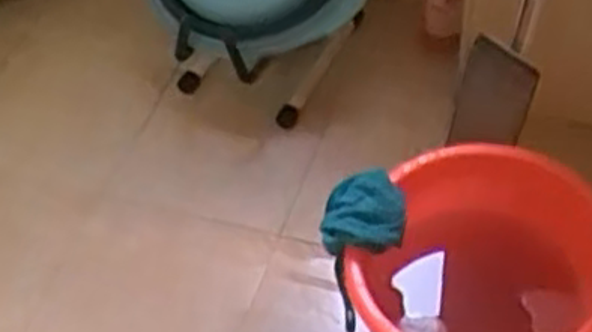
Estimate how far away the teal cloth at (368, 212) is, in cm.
115.3
